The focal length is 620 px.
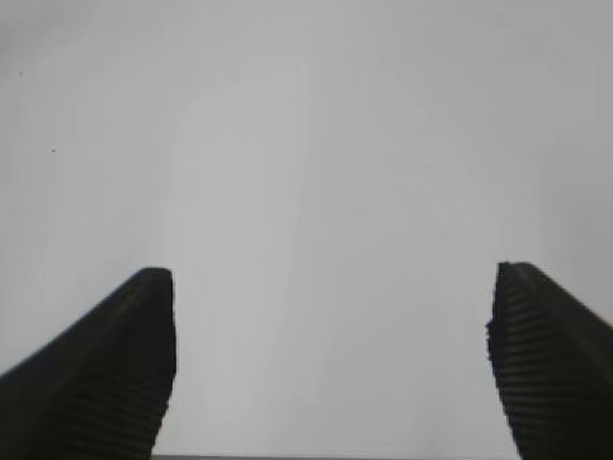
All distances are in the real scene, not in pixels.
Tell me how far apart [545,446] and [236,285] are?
294 mm

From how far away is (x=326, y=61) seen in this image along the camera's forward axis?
0.489m

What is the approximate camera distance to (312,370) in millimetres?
355

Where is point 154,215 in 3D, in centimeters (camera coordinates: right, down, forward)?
(-9.6, -1.0, 40.4)

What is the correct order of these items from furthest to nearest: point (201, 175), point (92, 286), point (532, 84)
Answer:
point (532, 84)
point (201, 175)
point (92, 286)

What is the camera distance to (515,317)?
0.107 m

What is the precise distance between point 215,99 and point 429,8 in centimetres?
21.5

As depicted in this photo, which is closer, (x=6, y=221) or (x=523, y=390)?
(x=523, y=390)

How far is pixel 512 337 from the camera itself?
109 millimetres

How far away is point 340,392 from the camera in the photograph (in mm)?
350

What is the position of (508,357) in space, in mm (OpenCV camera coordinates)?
(36, 23, 112)

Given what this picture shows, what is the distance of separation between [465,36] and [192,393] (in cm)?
36.0

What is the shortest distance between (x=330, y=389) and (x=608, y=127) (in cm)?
29.5

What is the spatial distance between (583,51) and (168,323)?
50.2 cm

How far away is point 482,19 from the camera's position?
0.528 metres

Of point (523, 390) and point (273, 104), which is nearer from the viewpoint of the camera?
point (523, 390)

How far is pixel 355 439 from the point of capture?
0.337 metres

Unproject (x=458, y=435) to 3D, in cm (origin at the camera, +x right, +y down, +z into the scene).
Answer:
(8.2, 10.9, 34.0)

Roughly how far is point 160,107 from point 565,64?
12.92 inches

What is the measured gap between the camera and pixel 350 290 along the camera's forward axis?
15.06 inches

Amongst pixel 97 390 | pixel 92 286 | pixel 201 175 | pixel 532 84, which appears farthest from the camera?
pixel 532 84

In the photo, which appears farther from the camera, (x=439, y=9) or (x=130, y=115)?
(x=439, y=9)

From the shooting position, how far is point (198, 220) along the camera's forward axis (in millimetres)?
403
